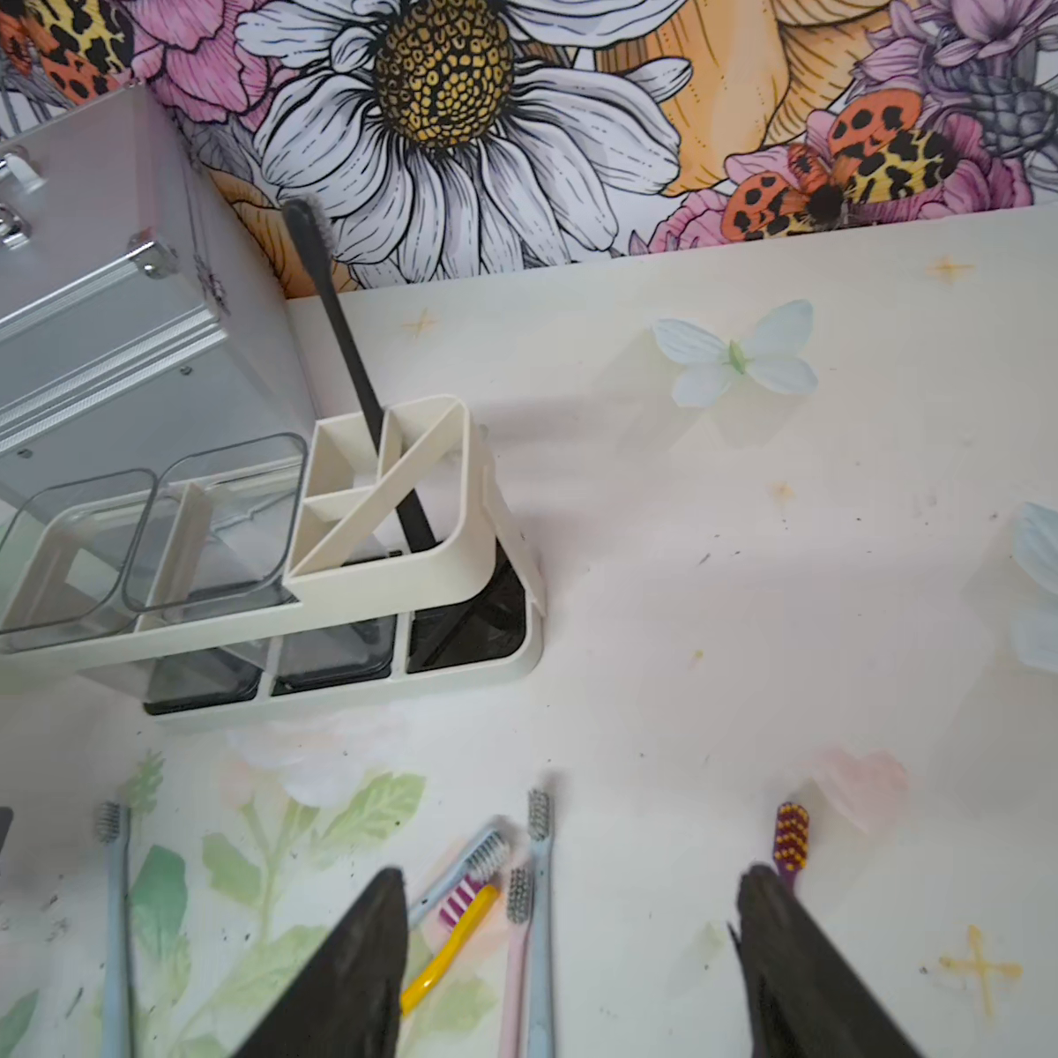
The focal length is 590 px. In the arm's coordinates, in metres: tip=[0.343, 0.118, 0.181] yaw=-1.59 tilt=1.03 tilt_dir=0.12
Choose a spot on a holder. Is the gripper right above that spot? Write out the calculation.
Holder: at (400, 572)
Spot straight below the gripper: (671, 925)
Gap right in the picture ~ -0.082 m
Gap up in the picture ~ 0.103 m
Picture right, in the arm's axes = (cos(yaw), sin(yaw)) = (cos(-1.59), sin(-1.59)) = (-0.019, -1.000)
Picture up, in the arm's axes = (-sin(yaw), cos(yaw)) = (1.000, -0.019)
Move = gap right * picture right + gap up * picture up = -0.082 * (-0.019, -1.000) + 0.103 * (1.000, -0.019) = (0.105, 0.080) m
Goal = tip + move = (0.343, 0.118) + (0.105, 0.080) = (0.448, 0.198) m
Length of the move = sqrt(0.105**2 + 0.080**2) = 0.132 m
Lined up (within 0.02 m)? 0.132 >= 0.02, so no
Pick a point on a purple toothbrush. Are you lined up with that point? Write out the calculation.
Purple toothbrush: at (791, 828)
Spot straight below the gripper: (671, 925)
Gap right in the picture ~ 0.052 m
Gap up in the picture ~ 0.032 m
Picture right, in the arm's axes = (cos(yaw), sin(yaw)) = (cos(-1.59), sin(-1.59)) = (-0.019, -1.000)
Picture up, in the arm's axes = (-sin(yaw), cos(yaw)) = (1.000, -0.019)
Move = gap right * picture right + gap up * picture up = 0.052 * (-0.019, -1.000) + 0.032 * (1.000, -0.019) = (0.031, -0.053) m
Goal = tip + move = (0.343, 0.118) + (0.031, -0.053) = (0.374, 0.065) m
Length of the move = sqrt(0.031**2 + (-0.053)**2) = 0.061 m
Lined up (within 0.02 m)? 0.061 >= 0.02, so no
